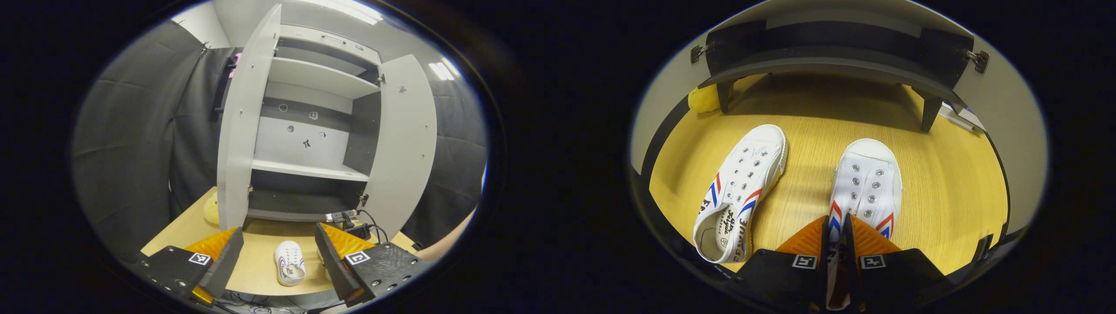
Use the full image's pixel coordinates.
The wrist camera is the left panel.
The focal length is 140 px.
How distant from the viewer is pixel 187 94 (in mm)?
653

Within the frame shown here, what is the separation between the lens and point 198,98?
0.670 m

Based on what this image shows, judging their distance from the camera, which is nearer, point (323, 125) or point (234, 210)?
point (234, 210)

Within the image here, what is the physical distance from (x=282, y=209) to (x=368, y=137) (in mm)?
497

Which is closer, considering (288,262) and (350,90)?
(288,262)

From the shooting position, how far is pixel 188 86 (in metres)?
0.641

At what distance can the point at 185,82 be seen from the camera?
24.70 inches

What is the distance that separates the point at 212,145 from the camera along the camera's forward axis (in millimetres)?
744

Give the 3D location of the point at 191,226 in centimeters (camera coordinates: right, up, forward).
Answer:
(-37.2, -33.0, 44.2)

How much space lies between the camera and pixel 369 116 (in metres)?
0.502

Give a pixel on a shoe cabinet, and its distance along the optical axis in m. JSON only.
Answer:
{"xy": [314, 170], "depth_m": 0.491}

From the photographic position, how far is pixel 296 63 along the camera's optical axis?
40.4 centimetres

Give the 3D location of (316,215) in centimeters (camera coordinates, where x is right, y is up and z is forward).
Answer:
(14.6, -24.8, 47.6)

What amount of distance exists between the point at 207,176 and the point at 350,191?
2.631 feet

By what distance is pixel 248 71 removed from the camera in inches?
7.22

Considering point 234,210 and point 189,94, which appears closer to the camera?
point 234,210

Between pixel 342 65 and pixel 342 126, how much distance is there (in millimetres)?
397

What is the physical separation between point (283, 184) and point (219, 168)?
21.13 inches
